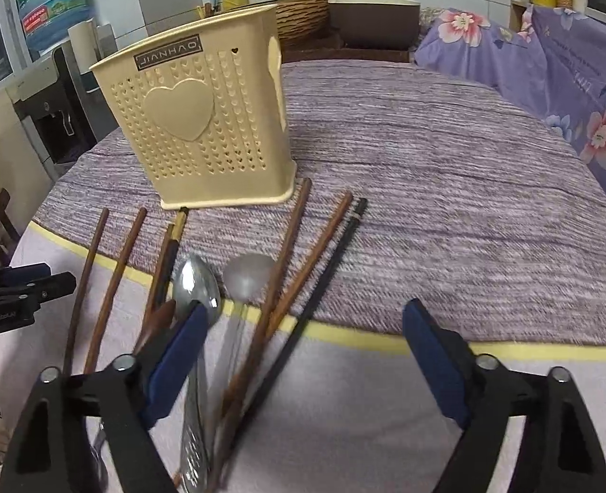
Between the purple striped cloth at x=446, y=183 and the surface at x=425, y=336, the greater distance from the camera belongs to the purple striped cloth at x=446, y=183.
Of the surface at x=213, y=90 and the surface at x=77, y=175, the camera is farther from the surface at x=77, y=175.
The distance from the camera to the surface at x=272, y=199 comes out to 0.24 meters.
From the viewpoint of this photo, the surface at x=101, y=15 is 0.59 meters away.
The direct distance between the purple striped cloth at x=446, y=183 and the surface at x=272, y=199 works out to 0.16 meters.
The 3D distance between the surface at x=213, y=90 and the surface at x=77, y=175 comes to 0.36 meters.
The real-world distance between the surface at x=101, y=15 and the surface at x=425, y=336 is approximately 1.23 meters.
